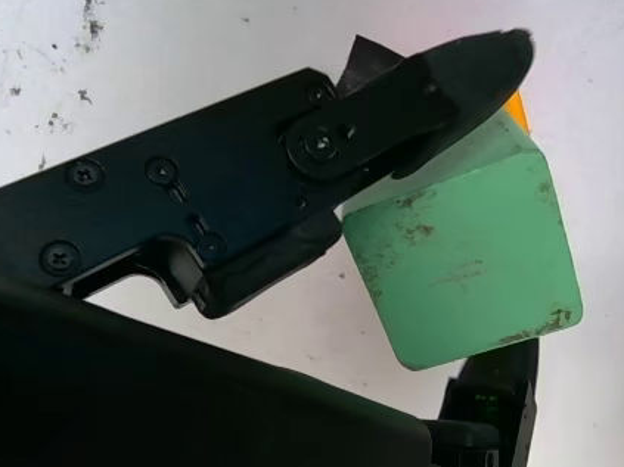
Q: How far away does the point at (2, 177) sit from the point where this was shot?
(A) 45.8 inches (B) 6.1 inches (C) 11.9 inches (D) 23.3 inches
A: C
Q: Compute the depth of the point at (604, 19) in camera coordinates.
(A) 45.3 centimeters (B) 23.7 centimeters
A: B
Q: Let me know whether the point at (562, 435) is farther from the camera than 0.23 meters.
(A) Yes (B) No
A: A
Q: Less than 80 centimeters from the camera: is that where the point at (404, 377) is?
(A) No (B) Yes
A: B
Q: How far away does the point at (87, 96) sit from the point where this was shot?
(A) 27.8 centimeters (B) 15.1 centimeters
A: A
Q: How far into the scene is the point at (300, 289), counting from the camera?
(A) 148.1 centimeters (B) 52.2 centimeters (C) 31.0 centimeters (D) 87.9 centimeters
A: C
